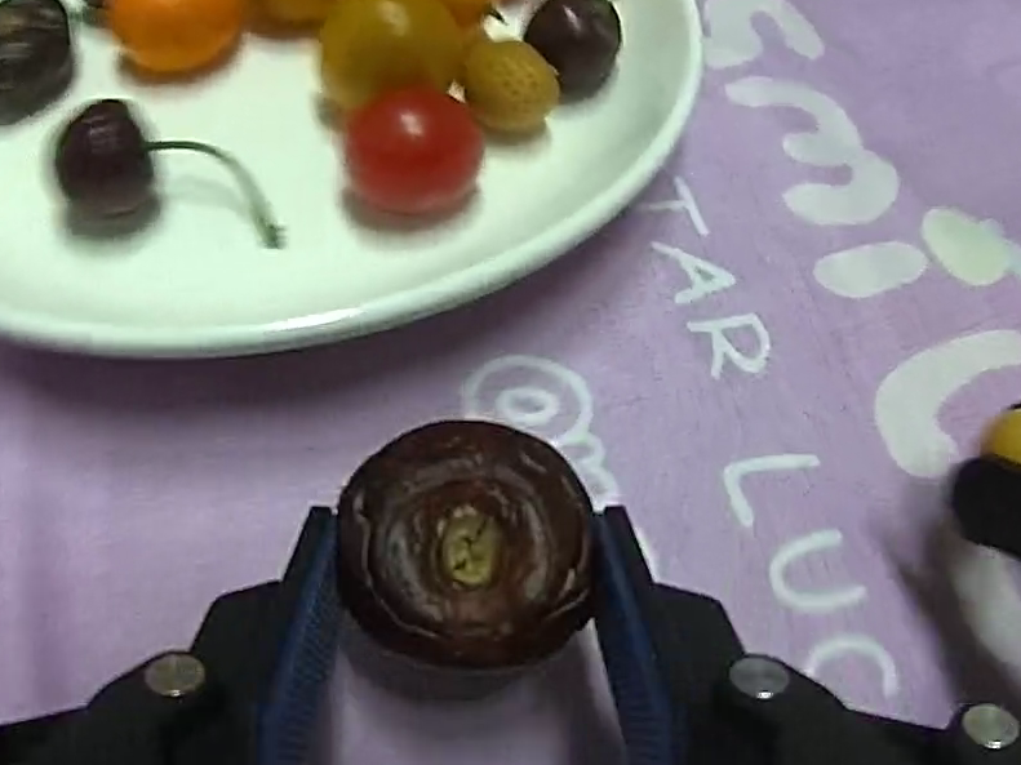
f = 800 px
In top-left-origin pixel coordinates, is the y of the dark fruit at [466, 521] minus the y of the dark cherry at [575, 26] positive or negative?

positive

Is it correct to say that the dark fruit at [466, 521] sits farther from the camera than the dark cherry at [575, 26]?

no

